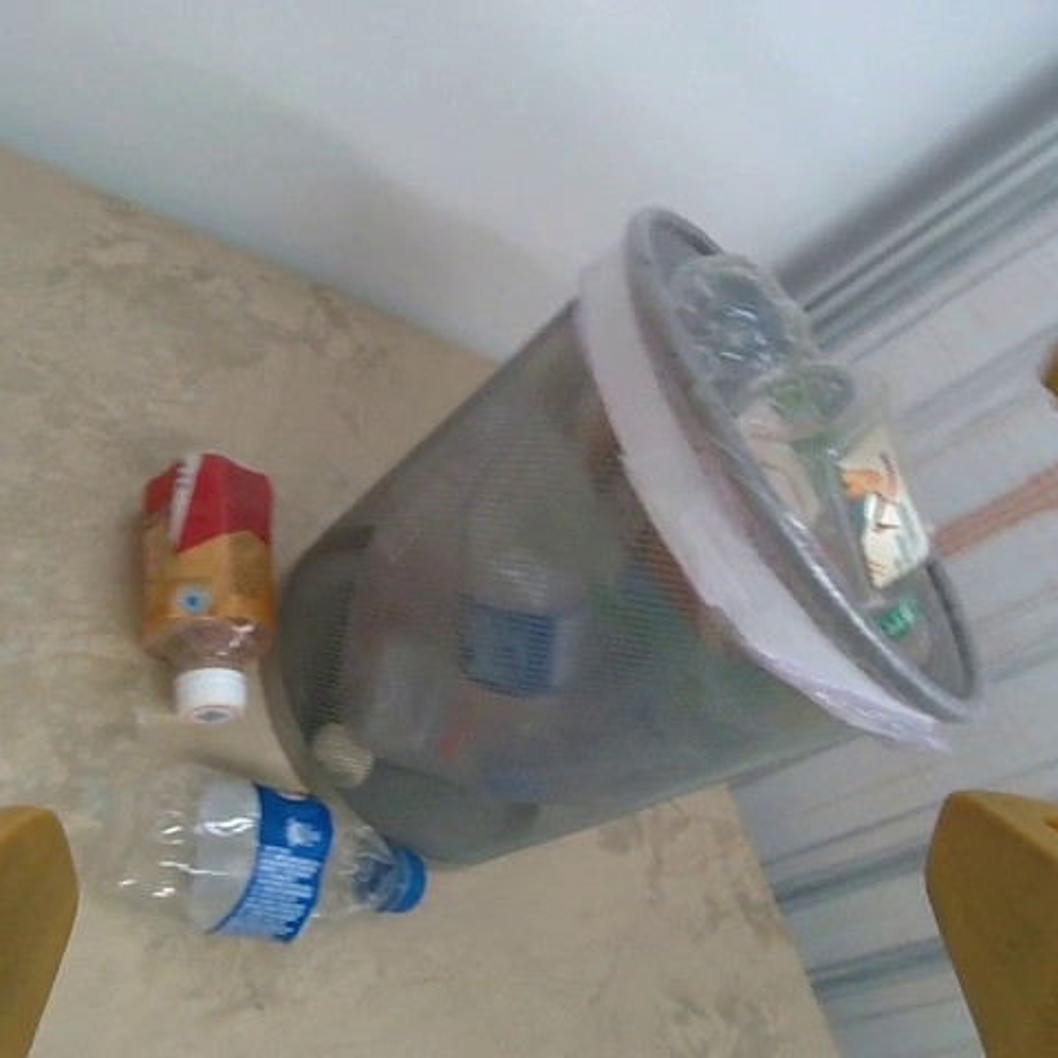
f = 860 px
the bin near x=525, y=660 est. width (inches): 9
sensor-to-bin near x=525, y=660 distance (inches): 14
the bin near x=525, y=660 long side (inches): 12
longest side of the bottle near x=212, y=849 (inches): 6
